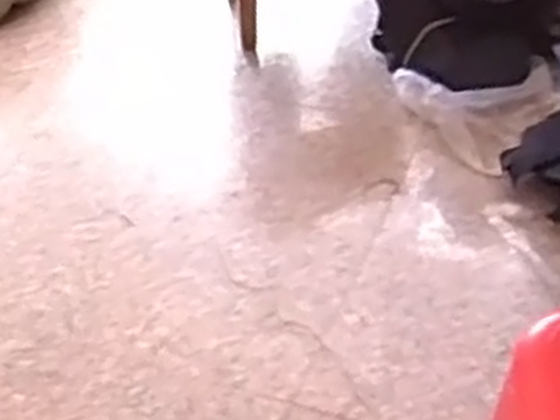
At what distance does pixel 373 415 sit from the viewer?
118.2 cm

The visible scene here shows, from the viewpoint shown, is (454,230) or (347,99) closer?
(454,230)

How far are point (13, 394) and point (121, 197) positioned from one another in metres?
0.377

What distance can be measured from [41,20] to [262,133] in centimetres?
55.3

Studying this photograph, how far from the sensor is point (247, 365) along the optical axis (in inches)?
49.54

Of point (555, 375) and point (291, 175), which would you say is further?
point (291, 175)

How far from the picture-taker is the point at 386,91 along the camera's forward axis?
1676 mm

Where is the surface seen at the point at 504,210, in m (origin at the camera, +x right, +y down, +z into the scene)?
(0.313, 0.003, 1.434)

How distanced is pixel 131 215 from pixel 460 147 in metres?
0.503

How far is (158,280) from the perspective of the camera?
4.502ft

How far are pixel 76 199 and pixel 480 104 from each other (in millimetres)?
623

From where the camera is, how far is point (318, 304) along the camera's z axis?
52.41 inches

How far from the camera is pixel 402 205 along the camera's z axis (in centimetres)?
146.2

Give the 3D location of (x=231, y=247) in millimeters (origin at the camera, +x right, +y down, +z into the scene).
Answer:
(-68, 54, 1408)

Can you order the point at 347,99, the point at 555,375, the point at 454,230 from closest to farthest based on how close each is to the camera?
the point at 555,375 < the point at 454,230 < the point at 347,99

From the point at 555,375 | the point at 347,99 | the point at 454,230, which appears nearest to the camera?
the point at 555,375

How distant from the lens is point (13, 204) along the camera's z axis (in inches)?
58.99

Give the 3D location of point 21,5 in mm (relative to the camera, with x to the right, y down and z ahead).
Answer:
(-490, -385, 1917)

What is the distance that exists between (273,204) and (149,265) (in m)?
0.212

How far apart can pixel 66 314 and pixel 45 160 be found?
0.379 metres

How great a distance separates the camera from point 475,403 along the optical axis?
1.210 meters

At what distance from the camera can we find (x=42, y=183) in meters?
1.515
